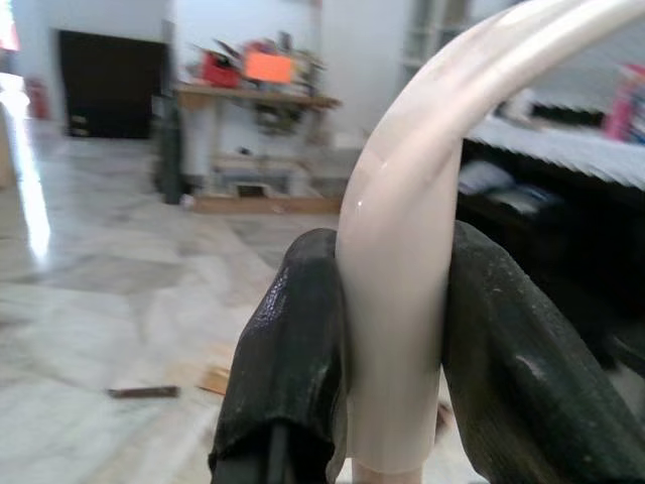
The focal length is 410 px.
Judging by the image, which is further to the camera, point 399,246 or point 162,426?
point 162,426

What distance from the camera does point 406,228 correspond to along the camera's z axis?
0.066 meters

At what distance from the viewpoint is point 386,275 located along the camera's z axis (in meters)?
0.070

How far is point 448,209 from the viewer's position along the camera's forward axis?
69mm

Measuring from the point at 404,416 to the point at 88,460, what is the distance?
1.049 meters

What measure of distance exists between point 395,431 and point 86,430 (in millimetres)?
1095

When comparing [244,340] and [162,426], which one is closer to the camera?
[244,340]

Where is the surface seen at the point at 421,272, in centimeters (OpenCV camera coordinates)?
(1.7, 0.7, 6.9)

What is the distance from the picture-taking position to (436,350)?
0.259 ft

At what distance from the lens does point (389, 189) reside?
0.065m

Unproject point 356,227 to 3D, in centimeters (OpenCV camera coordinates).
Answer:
(0.6, -0.1, 6.9)

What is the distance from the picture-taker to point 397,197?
65mm

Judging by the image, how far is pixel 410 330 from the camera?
75 millimetres

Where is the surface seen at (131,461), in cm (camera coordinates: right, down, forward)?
(-41.7, 49.6, 88.0)

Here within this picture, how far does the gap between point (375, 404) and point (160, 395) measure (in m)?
1.115

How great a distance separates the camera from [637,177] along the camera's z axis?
1.212 metres

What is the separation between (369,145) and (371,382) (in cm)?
4.7

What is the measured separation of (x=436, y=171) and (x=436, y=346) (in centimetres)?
3.4

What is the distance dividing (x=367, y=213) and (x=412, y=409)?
0.149 feet

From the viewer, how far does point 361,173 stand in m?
0.070
